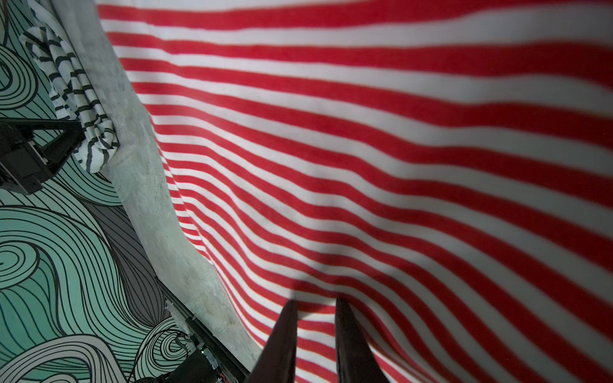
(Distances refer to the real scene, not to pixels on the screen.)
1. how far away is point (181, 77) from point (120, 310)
Approx. 0.690 m.
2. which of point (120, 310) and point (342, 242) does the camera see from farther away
Point (120, 310).
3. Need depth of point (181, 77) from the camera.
Approx. 0.085 m.
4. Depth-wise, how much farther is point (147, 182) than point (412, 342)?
Approx. 0.204 m.
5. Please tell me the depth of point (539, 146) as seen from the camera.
Approx. 0.046 m.
